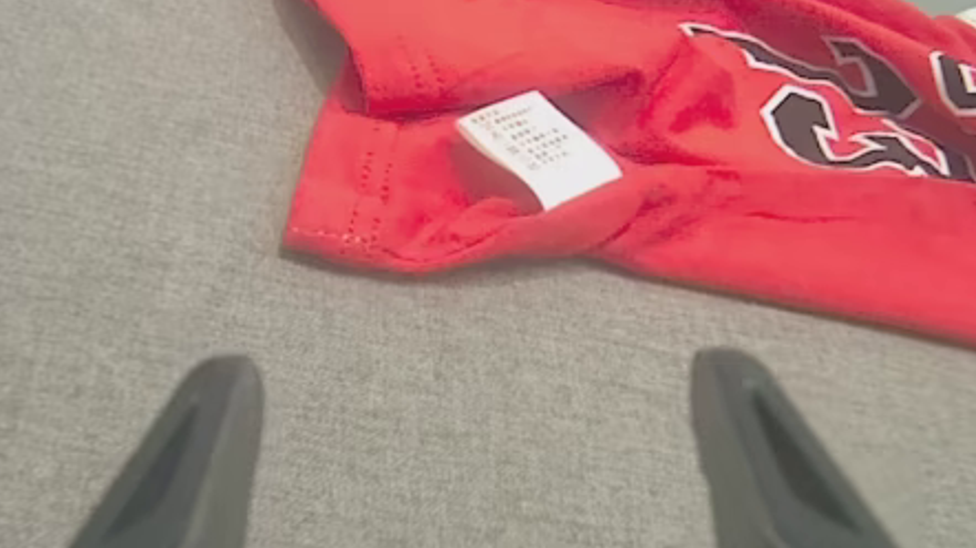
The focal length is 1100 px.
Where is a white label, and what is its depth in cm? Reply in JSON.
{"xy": [520, 129], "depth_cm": 24.4}
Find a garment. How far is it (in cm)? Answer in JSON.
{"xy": [882, 177], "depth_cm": 28.1}
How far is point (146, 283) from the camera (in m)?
0.20
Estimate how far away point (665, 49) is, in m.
0.29
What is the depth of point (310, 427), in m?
0.19
